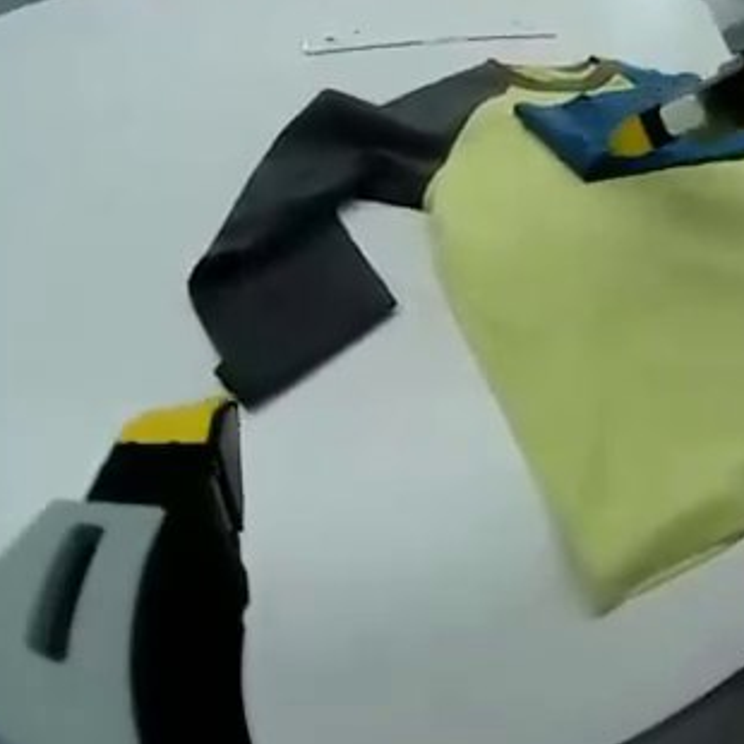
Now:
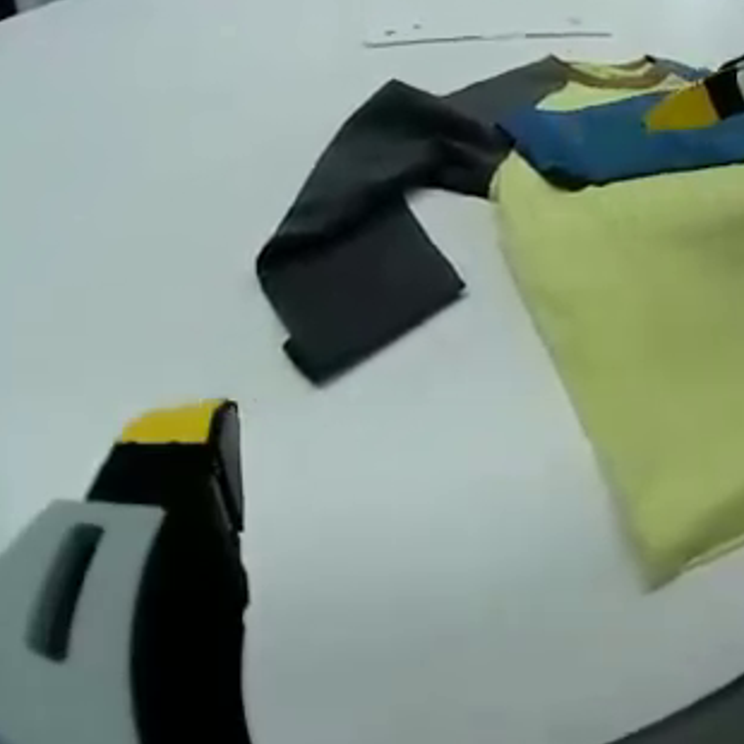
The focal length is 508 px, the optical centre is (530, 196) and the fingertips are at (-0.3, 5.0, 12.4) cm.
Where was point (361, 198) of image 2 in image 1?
[291, 214]
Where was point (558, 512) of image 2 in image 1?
[498, 536]
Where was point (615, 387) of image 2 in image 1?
[554, 404]
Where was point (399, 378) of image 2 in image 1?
[330, 400]
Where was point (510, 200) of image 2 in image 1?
[445, 210]
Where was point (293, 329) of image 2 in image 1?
[224, 353]
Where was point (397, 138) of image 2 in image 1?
[331, 150]
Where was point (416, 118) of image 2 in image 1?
[351, 129]
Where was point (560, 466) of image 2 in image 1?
[498, 488]
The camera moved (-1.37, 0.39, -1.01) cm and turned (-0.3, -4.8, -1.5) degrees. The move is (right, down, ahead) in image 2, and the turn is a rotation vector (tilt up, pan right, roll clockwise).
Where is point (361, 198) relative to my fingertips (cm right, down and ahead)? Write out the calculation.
Same point in image 1: (291, 214)
Lens distortion: too large to triangulate
Depth ≈ 29.4 cm
Right of the camera ≈ -10.2 cm
Down from the camera ≈ 0.1 cm
From the fingertips = (right, down, depth) − fingertips = (-10.2, 0.1, 29.4) − (-0.3, 5.0, 12.4) = (-9.9, -4.9, 17.0) cm
Is that point where the fingertips would close? no
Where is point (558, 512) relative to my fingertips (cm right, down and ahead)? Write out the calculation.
Same point in image 1: (498, 536)
Lens distortion: too large to triangulate
Depth ≈ 17.4 cm
Right of the camera ≈ 1.1 cm
Down from the camera ≈ 12.6 cm
From the fingertips = (right, down, depth) − fingertips = (1.1, 12.6, 17.4) − (-0.3, 5.0, 12.4) = (1.4, 7.6, 5.0) cm
Is that point where the fingertips would close? no
